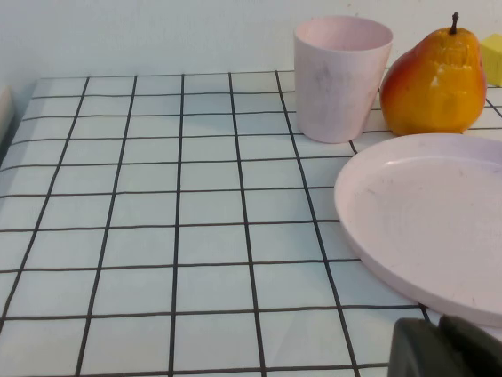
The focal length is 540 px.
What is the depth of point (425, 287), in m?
0.30
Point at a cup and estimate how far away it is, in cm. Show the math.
Position in the image: (345, 100)
Edges: (295, 79), (380, 79)
Apparent size = 380 - 295 = 85 px
Real size ~ 6.7 cm
Distance = focal length * real size / apparent size = 540 * 6.7 / 85 = 42.6 cm
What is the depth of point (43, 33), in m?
0.52
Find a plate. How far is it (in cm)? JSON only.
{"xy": [422, 200], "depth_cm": 39.1}
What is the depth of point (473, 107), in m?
0.43
